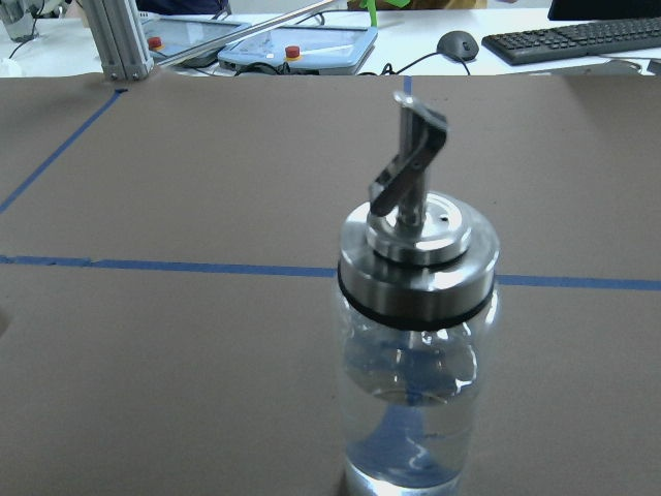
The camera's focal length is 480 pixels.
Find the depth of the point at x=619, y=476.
around 25.3 centimeters
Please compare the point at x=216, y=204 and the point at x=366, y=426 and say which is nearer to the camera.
the point at x=366, y=426
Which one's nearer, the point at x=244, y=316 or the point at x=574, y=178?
the point at x=244, y=316
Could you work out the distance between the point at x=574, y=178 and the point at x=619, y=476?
around 29.6 centimeters
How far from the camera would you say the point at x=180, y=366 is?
around 31.9 centimeters
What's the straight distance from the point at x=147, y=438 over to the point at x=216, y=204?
around 23.5 centimeters
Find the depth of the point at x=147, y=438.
around 28.1 centimeters
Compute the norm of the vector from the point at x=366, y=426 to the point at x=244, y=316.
around 18.1 centimeters
